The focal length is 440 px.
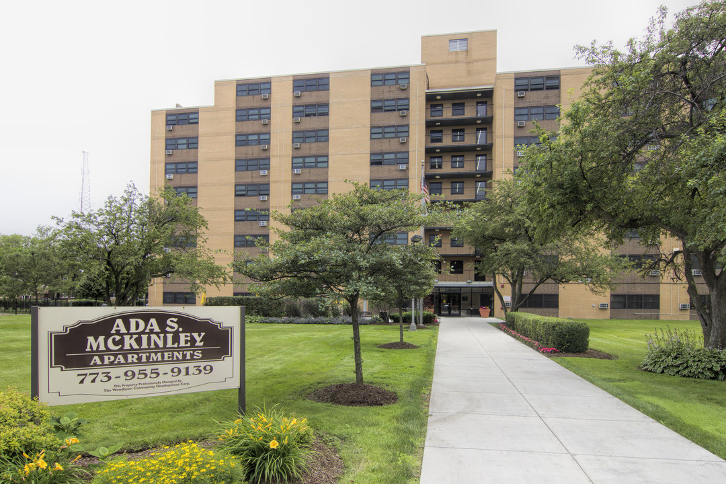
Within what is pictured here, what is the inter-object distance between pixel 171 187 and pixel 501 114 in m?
29.1

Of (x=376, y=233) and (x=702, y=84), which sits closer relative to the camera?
(x=376, y=233)

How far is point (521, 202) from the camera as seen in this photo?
13836 millimetres

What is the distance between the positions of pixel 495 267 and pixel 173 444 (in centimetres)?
2349

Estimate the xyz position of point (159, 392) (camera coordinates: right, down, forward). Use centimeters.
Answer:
(-235, 174, 513)

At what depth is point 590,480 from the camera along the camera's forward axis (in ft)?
15.6

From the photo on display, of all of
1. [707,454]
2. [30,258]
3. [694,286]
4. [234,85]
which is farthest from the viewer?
[234,85]

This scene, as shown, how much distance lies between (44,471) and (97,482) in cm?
52

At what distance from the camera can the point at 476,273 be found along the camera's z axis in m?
39.7

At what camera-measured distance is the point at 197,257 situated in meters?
26.3

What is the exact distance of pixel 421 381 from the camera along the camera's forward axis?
32.7ft

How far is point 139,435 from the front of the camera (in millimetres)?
5898

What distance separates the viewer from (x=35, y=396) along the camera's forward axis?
4551 mm

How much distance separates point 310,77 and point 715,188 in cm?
3952

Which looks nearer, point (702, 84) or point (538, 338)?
point (702, 84)

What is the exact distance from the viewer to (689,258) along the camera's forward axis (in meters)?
12.6

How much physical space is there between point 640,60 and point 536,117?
31319mm

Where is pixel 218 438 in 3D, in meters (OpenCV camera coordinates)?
(-1.76, 2.40, 5.40)

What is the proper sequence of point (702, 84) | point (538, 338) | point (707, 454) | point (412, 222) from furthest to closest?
point (538, 338)
point (702, 84)
point (412, 222)
point (707, 454)

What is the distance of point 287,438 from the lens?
4.75m

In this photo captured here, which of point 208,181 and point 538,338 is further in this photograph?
point 208,181

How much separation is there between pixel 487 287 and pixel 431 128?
16.6 metres

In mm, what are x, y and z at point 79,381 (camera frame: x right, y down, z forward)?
(-3067, 1510, 4797)
